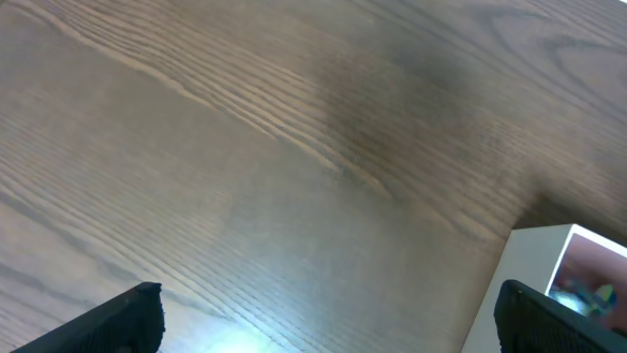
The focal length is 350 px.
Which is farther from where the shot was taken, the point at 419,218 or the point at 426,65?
the point at 426,65

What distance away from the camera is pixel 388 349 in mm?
334

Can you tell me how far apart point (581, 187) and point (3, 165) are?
0.623m

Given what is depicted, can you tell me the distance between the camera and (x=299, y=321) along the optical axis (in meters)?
0.341

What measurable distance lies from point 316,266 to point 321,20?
28.0 cm

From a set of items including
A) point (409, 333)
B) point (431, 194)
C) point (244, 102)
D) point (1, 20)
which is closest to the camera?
point (409, 333)

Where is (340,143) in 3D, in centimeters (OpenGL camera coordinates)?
(2.9, 3.6, -37.8)

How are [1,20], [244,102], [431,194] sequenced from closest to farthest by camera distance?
[431,194] < [244,102] < [1,20]

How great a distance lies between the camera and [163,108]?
389 mm

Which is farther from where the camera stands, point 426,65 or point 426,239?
point 426,65

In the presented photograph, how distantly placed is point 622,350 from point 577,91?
43.2cm

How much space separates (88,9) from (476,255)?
522 millimetres

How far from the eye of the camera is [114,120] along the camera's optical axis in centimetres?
38.8

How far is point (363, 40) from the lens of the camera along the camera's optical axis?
0.404m

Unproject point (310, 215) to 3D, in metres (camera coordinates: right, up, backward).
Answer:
(-0.003, -0.040, -0.363)

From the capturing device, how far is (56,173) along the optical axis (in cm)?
37.6

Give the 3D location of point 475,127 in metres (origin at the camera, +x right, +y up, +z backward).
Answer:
(0.179, 0.055, -0.380)

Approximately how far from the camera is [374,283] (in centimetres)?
34.7

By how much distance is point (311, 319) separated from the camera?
34.1 cm

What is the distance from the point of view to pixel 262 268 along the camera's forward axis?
352 mm

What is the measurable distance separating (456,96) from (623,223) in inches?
8.70

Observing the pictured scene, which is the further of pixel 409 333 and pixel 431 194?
pixel 431 194

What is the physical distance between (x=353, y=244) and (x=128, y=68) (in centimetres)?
32.1
